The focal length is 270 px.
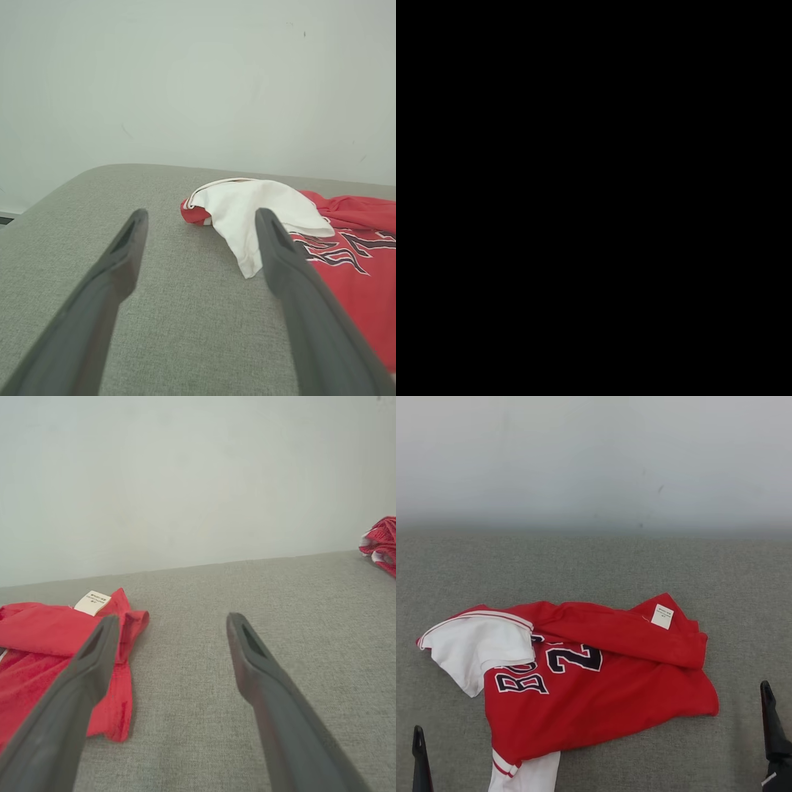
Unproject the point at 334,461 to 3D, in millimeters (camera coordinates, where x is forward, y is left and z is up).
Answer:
(508, -243, 237)

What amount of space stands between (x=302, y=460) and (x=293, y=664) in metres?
0.43

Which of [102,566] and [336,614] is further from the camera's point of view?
[102,566]

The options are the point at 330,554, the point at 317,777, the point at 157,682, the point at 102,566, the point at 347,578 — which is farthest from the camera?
the point at 102,566

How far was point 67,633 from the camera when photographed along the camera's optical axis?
23.8 centimetres

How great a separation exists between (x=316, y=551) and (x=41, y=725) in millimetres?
604

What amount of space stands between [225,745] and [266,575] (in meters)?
0.25

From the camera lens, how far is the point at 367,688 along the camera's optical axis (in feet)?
0.64

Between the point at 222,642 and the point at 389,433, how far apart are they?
49.6 centimetres

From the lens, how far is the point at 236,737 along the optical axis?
0.17 m

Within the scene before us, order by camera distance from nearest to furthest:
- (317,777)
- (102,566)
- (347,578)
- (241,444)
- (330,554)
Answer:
(317,777) → (347,578) → (330,554) → (241,444) → (102,566)

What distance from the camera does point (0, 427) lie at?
52.4cm

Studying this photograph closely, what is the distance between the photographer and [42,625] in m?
0.25

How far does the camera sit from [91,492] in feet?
1.85

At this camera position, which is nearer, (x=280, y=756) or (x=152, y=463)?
(x=280, y=756)

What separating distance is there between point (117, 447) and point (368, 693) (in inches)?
21.86

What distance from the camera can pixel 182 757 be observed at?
16.5 cm

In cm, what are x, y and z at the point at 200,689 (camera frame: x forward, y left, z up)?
(20.9, -0.2, -7.6)

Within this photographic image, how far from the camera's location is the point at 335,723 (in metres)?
0.17

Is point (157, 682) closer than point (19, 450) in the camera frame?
Yes

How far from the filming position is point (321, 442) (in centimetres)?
49.7

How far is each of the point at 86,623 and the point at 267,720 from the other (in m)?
0.21

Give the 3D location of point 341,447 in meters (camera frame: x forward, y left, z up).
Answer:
(0.498, -0.250, 0.257)
